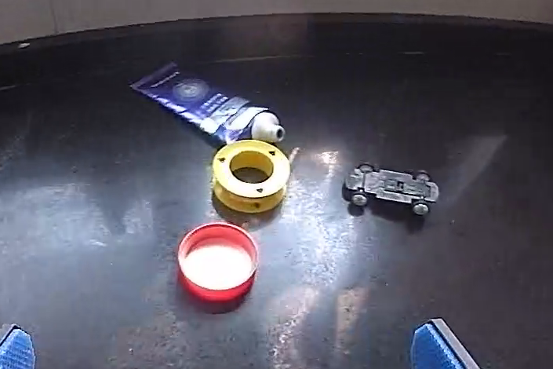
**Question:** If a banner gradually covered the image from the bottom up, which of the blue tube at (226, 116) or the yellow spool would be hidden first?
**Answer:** the yellow spool

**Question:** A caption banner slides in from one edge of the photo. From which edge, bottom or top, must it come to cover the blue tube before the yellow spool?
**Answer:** top

